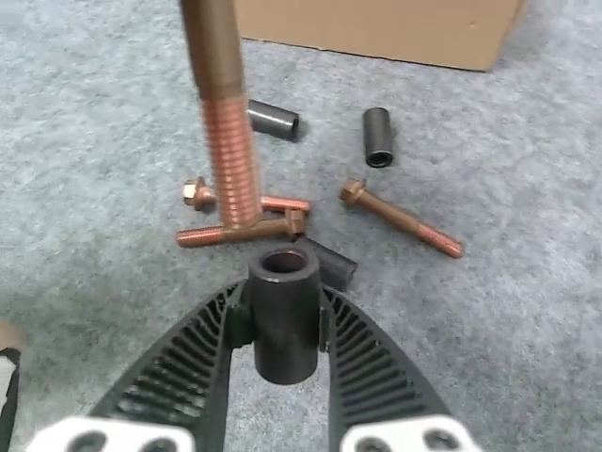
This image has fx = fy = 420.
- What's the distance from my viewpoint to the point at (553, 187)?
A. 10.1 in
B. 3.5 in
C. 6.0 in
- A. 10.1 in
- What's the distance from my viewpoint to the point at (499, 15)?
A. 15.1 in
B. 10.0 in
- B. 10.0 in
- What's the distance from my viewpoint to the point at (285, 80)?
A. 21.0 in
B. 11.8 in
- B. 11.8 in
